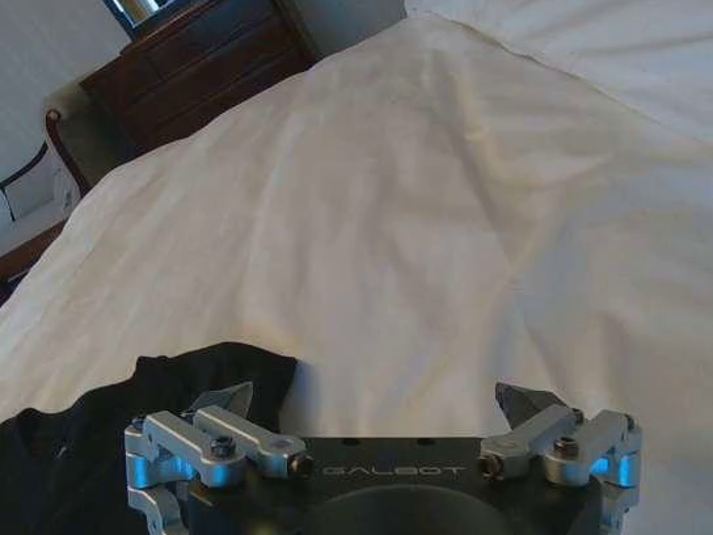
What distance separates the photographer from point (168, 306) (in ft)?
1.949

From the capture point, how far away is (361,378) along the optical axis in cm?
37.0

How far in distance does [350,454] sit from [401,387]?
0.217 meters

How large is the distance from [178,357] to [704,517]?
0.411m

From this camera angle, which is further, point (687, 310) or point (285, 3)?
point (285, 3)

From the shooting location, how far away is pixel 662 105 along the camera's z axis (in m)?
0.394

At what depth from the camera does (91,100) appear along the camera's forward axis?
2762 mm

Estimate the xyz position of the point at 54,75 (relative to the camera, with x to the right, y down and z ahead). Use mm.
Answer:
(-1859, -1184, 3134)

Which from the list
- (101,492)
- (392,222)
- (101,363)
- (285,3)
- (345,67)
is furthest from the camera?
(285,3)

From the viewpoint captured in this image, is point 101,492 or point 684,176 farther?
point 101,492

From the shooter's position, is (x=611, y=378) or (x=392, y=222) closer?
(x=611, y=378)

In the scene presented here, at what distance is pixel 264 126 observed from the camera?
1.019 meters

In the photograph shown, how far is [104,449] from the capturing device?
1.415ft

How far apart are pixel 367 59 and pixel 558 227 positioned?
0.816 meters

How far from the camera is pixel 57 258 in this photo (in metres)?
1.032

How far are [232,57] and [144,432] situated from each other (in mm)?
2835

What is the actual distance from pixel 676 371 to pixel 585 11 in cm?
38.8

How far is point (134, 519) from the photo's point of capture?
1.175 feet

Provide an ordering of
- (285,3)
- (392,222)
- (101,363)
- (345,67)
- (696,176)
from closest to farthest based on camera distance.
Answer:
(696,176), (392,222), (101,363), (345,67), (285,3)

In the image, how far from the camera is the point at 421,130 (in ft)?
2.009

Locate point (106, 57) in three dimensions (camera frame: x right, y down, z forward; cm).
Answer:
(-151.2, -127.6, 309.3)

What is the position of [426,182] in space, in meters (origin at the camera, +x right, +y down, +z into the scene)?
(0.070, -0.085, 0.519)

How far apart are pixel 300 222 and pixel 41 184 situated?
3497 mm
